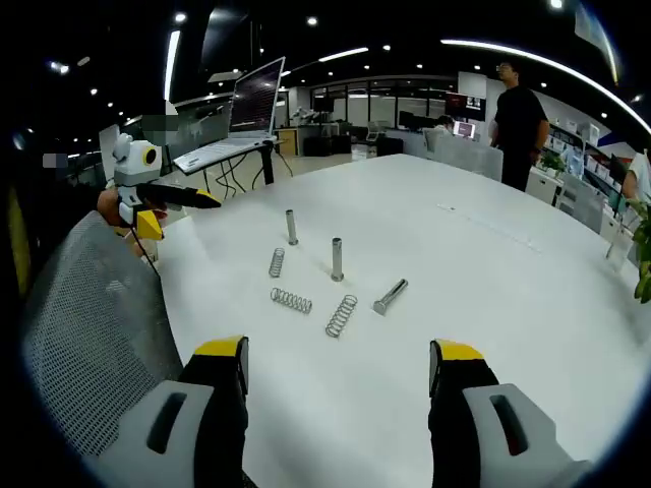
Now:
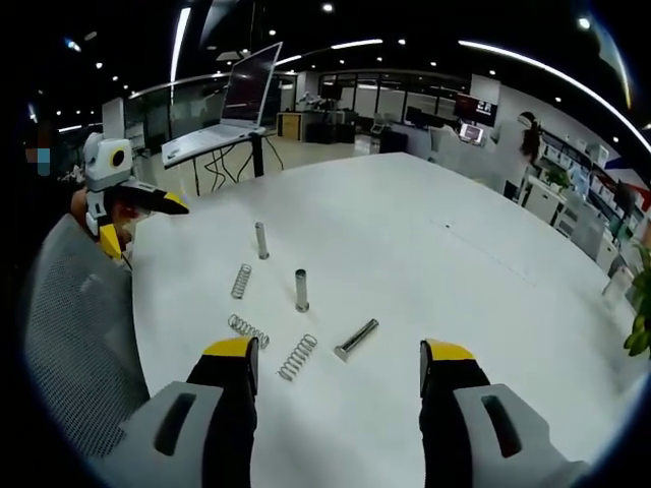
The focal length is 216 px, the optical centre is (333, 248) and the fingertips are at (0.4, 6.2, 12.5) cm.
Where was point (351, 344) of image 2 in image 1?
[388, 298]
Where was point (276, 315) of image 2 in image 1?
[314, 285]
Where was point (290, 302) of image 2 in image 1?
[325, 274]
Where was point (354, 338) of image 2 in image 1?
[390, 294]
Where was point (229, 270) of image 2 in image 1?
[263, 257]
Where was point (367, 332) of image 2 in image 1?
[400, 289]
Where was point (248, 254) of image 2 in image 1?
[279, 242]
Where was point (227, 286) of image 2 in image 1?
[263, 268]
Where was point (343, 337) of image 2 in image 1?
[380, 294]
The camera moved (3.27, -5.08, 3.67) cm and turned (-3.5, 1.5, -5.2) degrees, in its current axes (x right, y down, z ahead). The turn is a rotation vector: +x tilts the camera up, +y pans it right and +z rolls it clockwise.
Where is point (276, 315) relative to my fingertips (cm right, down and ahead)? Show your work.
In image 1: (314, 285)
Lens distortion: too large to triangulate
Estimated depth: about 23.9 cm
Right of the camera: about -6.7 cm
Down from the camera: about 8.0 cm
From the fingertips = (right, down, depth) - fingertips = (-6.7, 8.0, 23.9) - (0.4, 6.2, 12.5) = (-7.1, 1.8, 11.4) cm
Is that point where the fingertips would close? no
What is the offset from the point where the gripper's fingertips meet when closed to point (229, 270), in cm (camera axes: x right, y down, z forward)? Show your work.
In image 1: (263, 257)
Lens distortion: too large to triangulate
Estimated depth: about 28.9 cm
Right of the camera: about -15.3 cm
Down from the camera: about 3.4 cm
From the fingertips = (right, down, depth) - fingertips = (-15.3, 3.4, 28.9) - (0.4, 6.2, 12.5) = (-15.7, -2.8, 16.4) cm
Is that point where the fingertips would close? no
